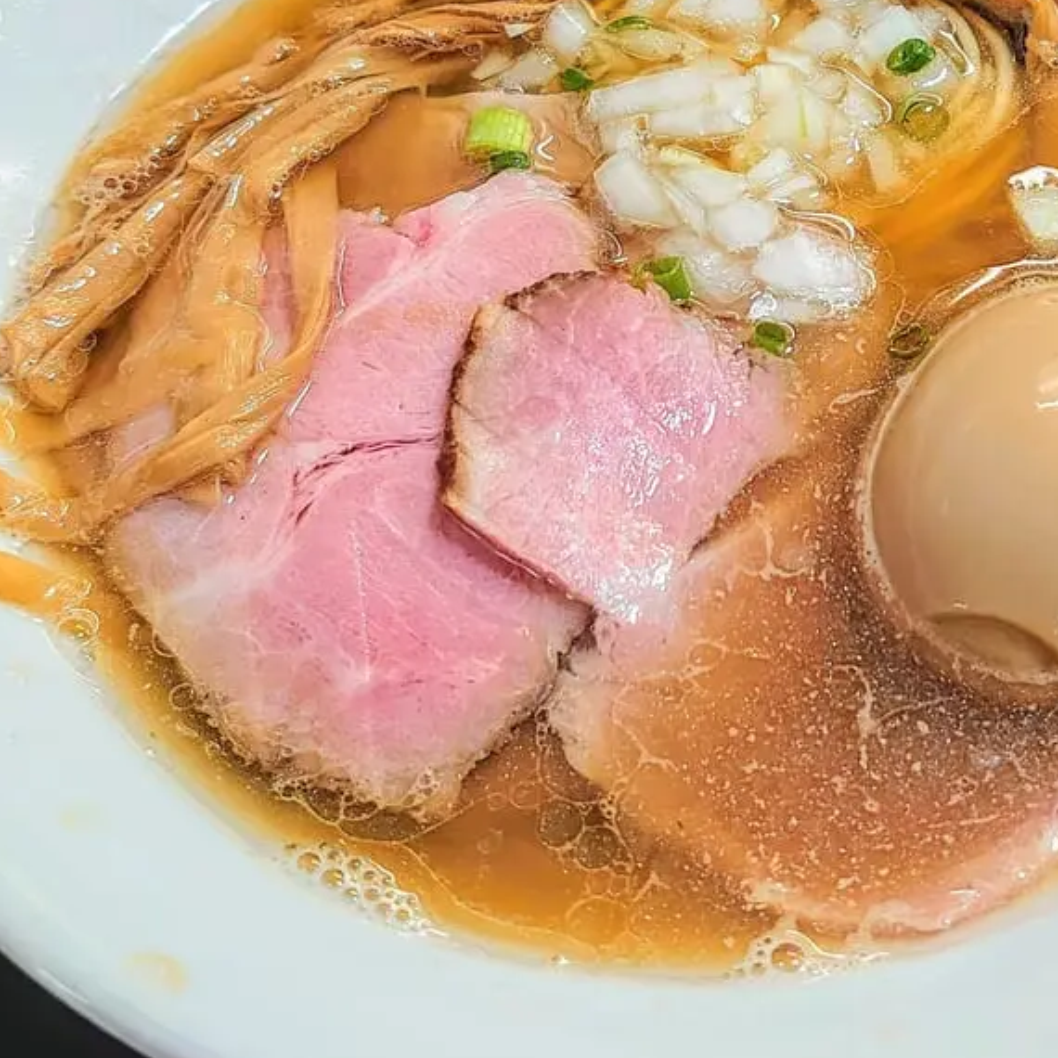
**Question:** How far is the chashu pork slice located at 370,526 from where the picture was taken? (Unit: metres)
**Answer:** Approximately 0.250 m

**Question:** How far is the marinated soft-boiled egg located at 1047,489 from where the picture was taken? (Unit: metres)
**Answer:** Approximately 0.237 m

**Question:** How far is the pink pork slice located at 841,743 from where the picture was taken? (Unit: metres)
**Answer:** Approximately 0.247 m

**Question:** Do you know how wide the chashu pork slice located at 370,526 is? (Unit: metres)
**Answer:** Approximately 0.065 m

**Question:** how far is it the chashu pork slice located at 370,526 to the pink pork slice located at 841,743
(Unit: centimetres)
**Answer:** Approximately 6.8 cm

